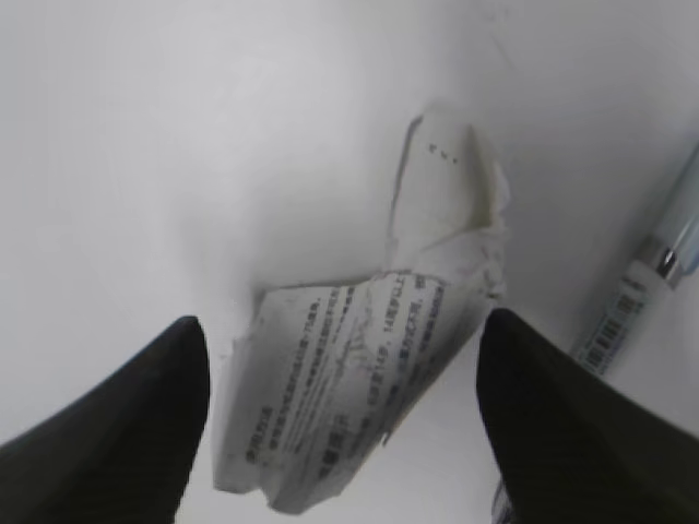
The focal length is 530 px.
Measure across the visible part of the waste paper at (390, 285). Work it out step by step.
Physical size ~ 9.7 cm
Edge pixels: (224, 490), (495, 158)
Size in pixels = sqrt((495 - 224)**2 + (490 - 158)**2) = 429 px
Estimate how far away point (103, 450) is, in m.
0.071
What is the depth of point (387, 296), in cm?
11.1
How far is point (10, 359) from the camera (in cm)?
14.6
